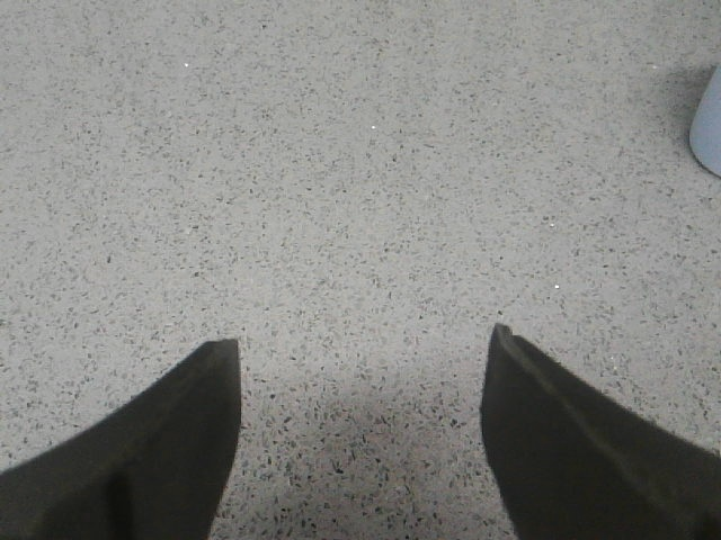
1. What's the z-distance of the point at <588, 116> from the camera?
Approx. 0.352 meters
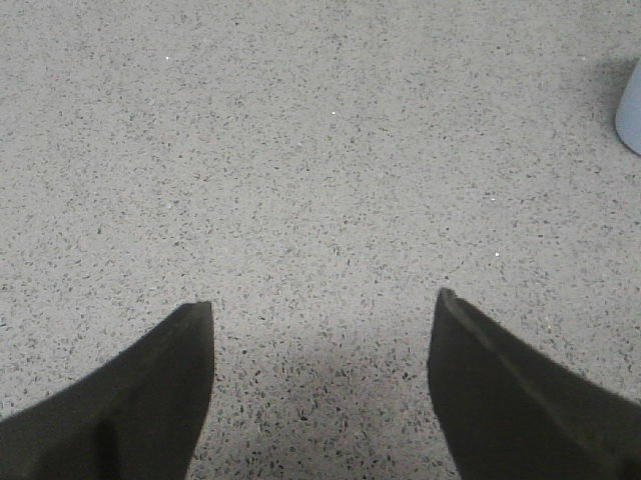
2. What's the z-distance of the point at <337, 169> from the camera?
Approx. 0.322 meters
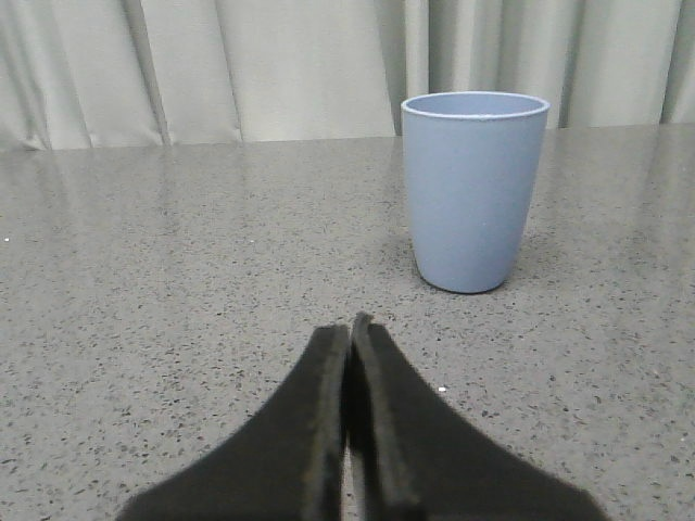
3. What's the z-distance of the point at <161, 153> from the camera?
Approx. 0.622 meters
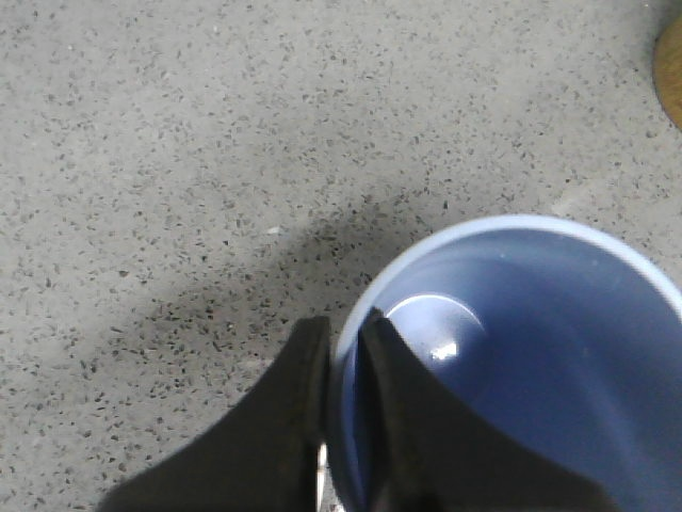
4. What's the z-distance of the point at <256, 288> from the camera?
Approx. 0.210 meters
